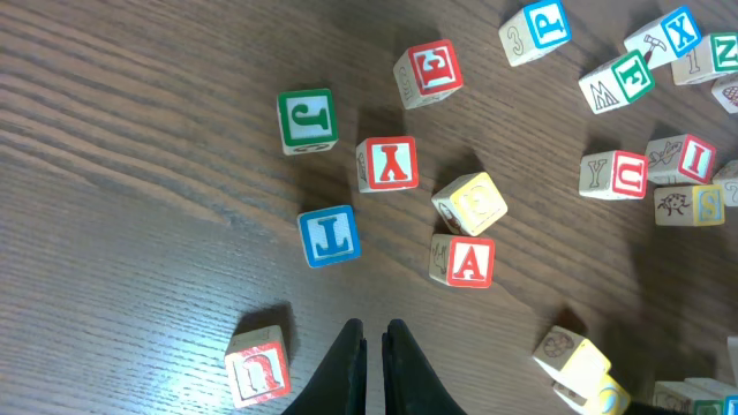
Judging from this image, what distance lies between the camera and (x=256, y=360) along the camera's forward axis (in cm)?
19.9

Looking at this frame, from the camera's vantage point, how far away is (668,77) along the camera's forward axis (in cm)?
30.6

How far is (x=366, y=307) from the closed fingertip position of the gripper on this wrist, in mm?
152

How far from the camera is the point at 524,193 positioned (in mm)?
273

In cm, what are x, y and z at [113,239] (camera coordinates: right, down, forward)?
(-14.6, 1.8, 21.0)

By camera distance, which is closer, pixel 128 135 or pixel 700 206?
pixel 128 135

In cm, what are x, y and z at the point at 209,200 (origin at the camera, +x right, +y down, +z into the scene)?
(-9.7, -0.5, 22.3)

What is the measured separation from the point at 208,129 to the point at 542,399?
29.7 centimetres

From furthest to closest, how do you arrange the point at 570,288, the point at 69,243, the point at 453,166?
the point at 570,288
the point at 453,166
the point at 69,243

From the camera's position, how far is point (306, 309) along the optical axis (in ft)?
0.77

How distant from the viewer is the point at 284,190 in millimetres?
233

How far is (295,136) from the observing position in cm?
20.5

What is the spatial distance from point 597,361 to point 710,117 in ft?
0.78

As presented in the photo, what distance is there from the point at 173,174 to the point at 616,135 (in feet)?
1.05

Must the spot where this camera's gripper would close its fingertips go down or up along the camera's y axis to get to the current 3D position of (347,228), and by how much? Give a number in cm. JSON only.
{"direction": "up", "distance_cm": 2.2}

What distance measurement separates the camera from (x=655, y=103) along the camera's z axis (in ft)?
0.99

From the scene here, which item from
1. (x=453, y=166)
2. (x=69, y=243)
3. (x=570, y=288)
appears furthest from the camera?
(x=570, y=288)

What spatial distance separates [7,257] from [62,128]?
7.5 cm

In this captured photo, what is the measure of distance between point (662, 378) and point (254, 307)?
326mm

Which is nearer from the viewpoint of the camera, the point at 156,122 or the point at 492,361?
the point at 156,122

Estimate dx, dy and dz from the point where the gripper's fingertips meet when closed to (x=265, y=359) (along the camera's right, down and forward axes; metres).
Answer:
(-0.056, 0.047, 0.105)

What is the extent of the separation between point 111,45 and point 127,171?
0.07m

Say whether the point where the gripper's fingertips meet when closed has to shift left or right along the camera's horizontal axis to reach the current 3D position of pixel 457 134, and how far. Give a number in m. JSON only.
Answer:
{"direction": "right", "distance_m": 0.060}

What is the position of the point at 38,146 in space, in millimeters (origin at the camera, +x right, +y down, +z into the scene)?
(-182, -33, 203)

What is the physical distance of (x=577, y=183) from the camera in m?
0.28

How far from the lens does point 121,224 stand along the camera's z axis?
21.1 centimetres
